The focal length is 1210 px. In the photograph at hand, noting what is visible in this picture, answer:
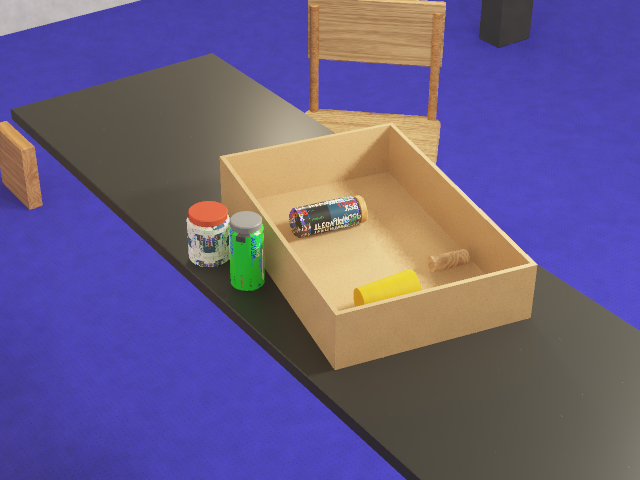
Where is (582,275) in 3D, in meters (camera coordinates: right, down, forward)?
(0.856, 0.116, 3.946)

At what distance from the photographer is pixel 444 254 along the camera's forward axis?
2.377 m

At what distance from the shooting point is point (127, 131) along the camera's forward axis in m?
2.866

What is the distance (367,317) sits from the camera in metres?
2.095

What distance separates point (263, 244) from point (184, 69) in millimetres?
1007

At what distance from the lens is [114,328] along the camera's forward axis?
3687 millimetres

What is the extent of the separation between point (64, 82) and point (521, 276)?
3.338 m

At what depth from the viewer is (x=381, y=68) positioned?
17.246 feet

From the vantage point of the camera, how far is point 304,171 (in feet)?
8.591

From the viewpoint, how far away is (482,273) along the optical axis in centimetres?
237.7

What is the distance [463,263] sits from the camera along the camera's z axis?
7.830 feet

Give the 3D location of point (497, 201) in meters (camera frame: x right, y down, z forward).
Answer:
(0.635, -0.138, 4.331)

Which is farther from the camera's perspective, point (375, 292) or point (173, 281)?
point (173, 281)

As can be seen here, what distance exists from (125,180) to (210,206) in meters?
0.374

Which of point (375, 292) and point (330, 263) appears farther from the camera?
point (330, 263)

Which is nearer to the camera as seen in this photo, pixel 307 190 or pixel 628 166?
pixel 307 190

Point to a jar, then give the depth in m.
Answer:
[246,251], 2.267 m

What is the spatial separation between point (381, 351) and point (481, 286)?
0.214 metres
